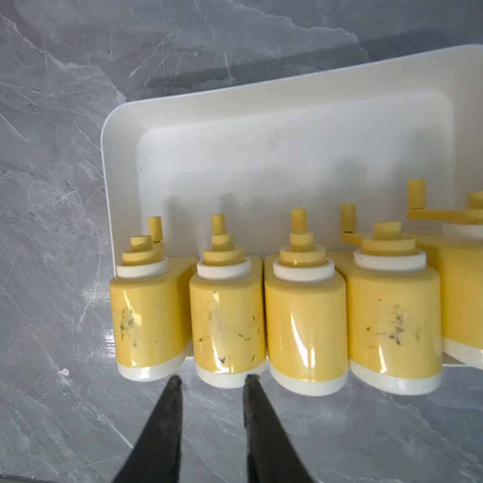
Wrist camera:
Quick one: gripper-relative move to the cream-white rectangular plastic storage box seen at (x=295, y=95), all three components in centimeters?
5.9 right; 8.5 up; 16.0 forward

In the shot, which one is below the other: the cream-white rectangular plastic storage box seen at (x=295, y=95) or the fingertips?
the fingertips

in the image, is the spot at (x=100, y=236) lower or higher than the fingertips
higher

